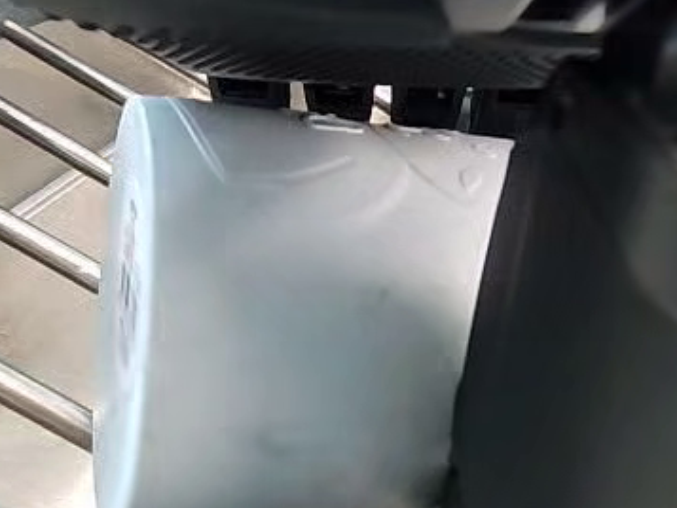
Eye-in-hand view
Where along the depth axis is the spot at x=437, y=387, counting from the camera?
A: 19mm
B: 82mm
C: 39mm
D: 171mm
B
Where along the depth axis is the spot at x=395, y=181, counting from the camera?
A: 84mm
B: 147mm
A
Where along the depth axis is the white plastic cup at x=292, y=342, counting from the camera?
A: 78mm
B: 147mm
A
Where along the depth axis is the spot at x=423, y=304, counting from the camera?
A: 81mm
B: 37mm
A
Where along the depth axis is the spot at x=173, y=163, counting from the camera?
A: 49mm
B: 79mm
B
